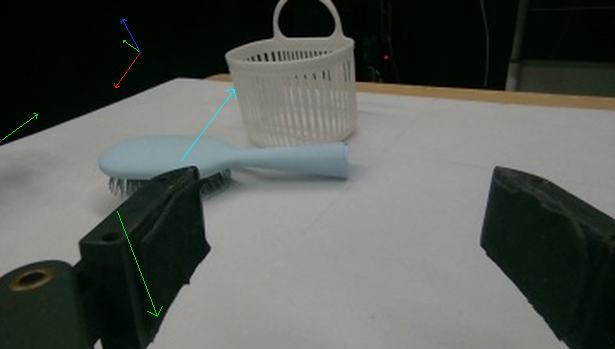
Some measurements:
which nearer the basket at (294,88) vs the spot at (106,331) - the spot at (106,331)
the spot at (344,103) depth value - 36.0 cm
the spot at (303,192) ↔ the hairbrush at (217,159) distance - 7.7 cm
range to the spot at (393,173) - 31.6 cm
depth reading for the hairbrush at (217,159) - 31.3 cm
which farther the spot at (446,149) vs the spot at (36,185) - the spot at (36,185)
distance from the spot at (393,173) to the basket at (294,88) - 11.5 cm
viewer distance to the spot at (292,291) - 21.8 cm
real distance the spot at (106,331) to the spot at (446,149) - 31.9 cm
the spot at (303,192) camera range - 30.9 cm
